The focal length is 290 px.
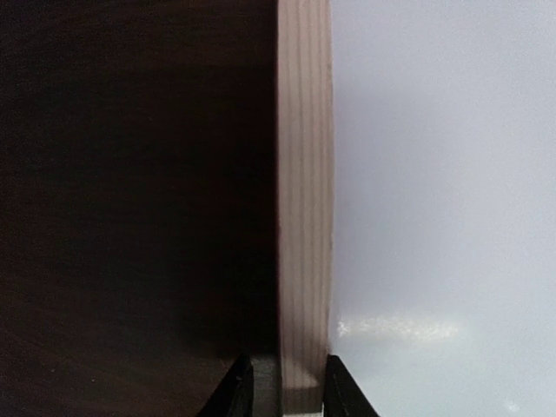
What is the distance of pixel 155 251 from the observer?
0.09 meters

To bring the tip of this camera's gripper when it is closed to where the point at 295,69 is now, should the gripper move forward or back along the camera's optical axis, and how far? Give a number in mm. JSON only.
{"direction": "back", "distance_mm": 19}

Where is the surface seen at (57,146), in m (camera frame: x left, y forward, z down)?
(0.084, 0.083, -0.026)

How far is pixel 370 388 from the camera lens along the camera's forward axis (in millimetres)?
103

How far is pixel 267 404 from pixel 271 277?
5.9 cm

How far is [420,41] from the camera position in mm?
82

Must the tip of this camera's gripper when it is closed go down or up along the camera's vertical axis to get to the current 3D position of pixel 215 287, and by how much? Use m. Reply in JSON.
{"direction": "up", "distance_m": 0.029}

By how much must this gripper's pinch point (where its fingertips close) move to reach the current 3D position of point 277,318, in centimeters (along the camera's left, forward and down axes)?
(0.4, 0.6, -1.7)

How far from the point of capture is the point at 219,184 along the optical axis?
0.297 feet

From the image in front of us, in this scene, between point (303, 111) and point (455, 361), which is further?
point (455, 361)

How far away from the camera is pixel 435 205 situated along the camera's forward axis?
93 millimetres

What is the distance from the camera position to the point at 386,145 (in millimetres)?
89

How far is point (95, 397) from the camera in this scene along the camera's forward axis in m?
0.10

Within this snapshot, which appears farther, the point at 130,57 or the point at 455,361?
the point at 455,361

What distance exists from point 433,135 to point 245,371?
0.322 ft

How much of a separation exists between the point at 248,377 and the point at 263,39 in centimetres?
10.9

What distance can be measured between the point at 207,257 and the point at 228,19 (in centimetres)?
8.1

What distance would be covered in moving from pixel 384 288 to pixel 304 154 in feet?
0.18

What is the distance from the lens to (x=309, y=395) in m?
0.09

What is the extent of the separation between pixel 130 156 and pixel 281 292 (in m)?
0.07

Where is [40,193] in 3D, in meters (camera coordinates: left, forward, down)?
(0.095, 0.086, -0.009)

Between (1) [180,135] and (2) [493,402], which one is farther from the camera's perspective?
(2) [493,402]

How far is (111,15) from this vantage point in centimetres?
7.7

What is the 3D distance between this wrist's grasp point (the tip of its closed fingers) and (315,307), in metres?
0.03

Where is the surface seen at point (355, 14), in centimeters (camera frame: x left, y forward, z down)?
(-2.3, 7.9, -6.7)
